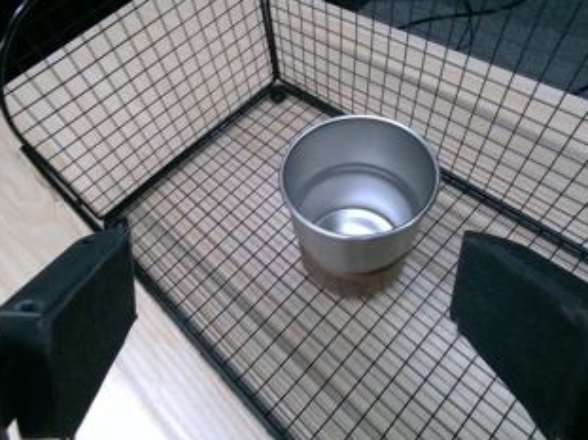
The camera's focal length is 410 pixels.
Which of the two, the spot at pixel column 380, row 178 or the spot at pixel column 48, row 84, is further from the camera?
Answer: spot at pixel column 48, row 84
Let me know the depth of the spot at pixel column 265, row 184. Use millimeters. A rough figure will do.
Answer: 322
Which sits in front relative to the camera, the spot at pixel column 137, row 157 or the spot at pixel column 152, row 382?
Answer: spot at pixel column 152, row 382
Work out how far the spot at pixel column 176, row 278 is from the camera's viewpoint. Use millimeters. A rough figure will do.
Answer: 286
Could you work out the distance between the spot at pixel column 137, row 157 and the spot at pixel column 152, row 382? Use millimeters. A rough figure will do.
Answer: 194
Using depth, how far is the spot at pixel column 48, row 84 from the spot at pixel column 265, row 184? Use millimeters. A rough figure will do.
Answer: 292
